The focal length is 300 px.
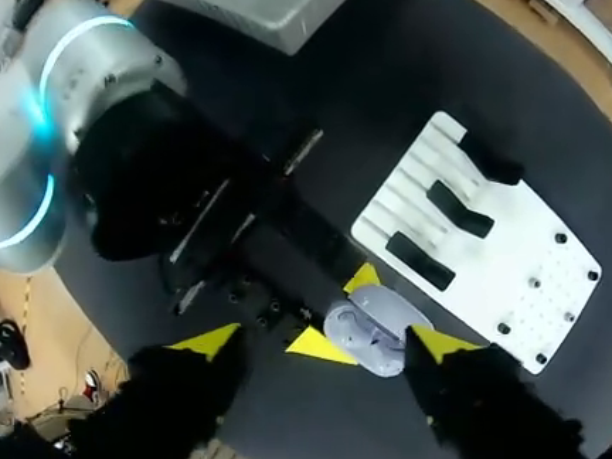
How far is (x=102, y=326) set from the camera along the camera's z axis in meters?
0.347

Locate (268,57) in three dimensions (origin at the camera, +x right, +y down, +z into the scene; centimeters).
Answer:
(-4.7, -19.4, 29.9)

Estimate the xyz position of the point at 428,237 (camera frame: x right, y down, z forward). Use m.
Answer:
(0.117, 0.008, 0.271)

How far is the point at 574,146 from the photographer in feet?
0.795

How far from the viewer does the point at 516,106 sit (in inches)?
10.06

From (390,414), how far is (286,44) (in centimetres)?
42.0

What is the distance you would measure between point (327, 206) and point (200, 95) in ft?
0.656

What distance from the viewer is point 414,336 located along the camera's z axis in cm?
9.6

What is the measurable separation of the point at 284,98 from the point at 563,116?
13.30 inches

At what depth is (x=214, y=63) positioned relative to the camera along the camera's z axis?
0.309 metres

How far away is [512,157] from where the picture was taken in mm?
259

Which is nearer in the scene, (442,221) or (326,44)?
(442,221)

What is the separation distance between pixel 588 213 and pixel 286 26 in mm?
396

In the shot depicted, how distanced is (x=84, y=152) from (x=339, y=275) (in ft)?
0.400

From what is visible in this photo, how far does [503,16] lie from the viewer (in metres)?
0.895

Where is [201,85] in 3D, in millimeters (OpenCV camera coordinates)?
(-127, -168, 312)

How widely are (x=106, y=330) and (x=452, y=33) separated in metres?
0.598

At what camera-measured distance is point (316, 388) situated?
0.984 ft

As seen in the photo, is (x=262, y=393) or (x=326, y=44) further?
(x=262, y=393)

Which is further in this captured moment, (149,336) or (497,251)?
(149,336)

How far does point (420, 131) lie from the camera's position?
0.276m
